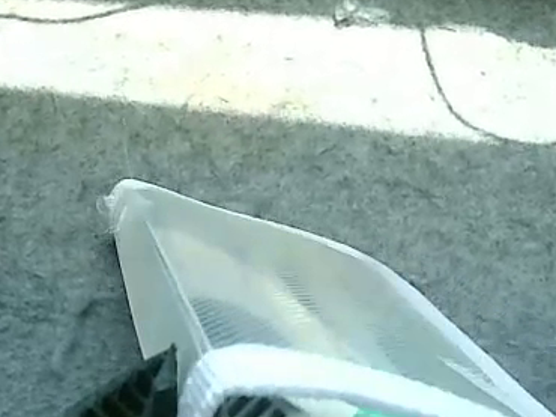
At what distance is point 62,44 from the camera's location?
0.346 meters

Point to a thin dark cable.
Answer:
(504, 139)

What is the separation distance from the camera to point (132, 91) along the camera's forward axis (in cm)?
34.2

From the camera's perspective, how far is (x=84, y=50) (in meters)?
0.347

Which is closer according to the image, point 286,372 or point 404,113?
point 286,372

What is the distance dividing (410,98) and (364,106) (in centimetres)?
2.5

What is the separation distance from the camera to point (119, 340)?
0.293 m

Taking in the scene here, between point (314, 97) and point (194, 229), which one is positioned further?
point (314, 97)

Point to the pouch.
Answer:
[307, 300]

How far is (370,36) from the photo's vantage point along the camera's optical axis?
37.7 cm

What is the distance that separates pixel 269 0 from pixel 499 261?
0.179 metres

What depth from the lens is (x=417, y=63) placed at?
375mm

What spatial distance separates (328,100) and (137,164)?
10.4cm

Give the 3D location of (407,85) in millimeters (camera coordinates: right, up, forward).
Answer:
(66, 63, 369)

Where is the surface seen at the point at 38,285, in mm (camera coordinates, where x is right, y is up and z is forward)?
(-108, -34, 296)

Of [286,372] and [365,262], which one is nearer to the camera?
[286,372]

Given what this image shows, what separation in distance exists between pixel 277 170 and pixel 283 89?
0.046 m

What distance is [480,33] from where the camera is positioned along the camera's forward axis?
1.276ft

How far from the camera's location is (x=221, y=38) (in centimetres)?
36.3
